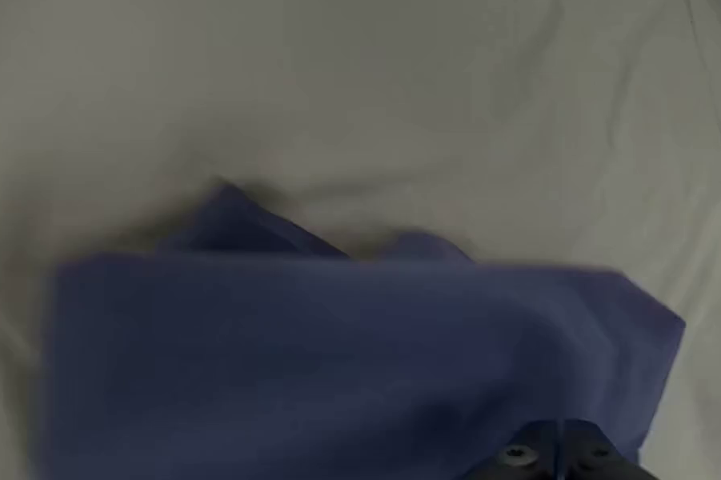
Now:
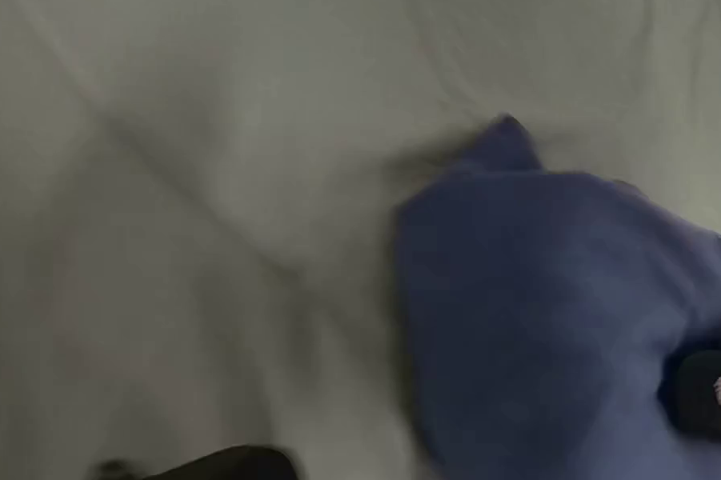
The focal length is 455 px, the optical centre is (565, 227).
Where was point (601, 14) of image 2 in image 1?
[437, 3]
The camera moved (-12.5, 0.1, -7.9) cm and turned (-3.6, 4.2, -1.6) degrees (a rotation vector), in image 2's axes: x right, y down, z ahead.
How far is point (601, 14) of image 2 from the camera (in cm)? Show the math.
Same point in image 1: (437, 3)
Lens distortion: too large to triangulate
Depth ≈ 32.8 cm
